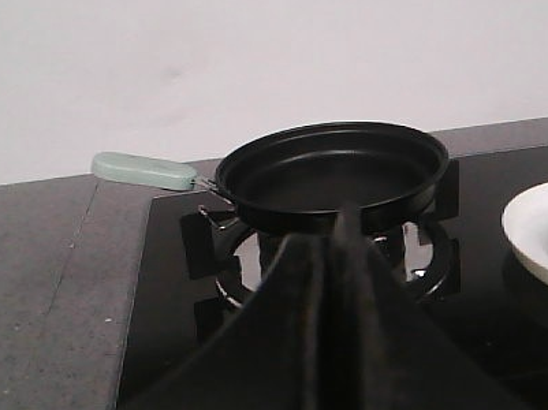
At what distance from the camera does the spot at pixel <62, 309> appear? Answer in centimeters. It's 51.2 centimeters away.
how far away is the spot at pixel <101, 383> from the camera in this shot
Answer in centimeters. 43.1 centimeters from the camera.
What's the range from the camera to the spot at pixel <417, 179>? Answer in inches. About 18.9 inches from the camera.
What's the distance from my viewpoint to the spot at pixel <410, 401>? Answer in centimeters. 6.8 centimeters or so.
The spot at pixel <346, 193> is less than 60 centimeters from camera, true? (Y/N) Y.
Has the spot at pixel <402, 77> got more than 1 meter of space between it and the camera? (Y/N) N.
